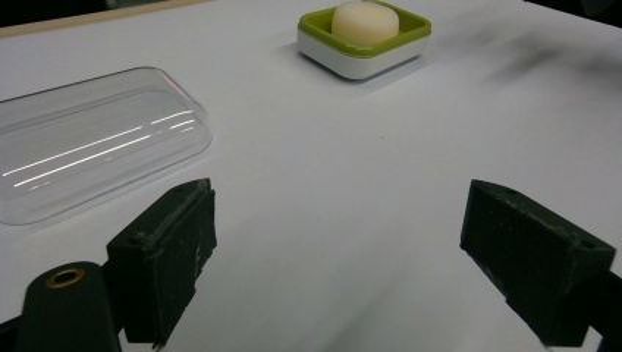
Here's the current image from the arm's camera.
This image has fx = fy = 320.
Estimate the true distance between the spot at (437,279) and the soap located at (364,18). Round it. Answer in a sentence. That's roughly 25 cm.
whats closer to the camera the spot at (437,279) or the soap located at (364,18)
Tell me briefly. Going with the spot at (437,279).
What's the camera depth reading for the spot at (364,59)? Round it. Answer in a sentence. The spot at (364,59) sits about 29 cm away.
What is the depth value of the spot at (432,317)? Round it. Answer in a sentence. I'd estimate 16 cm.
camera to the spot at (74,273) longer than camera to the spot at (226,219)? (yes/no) No
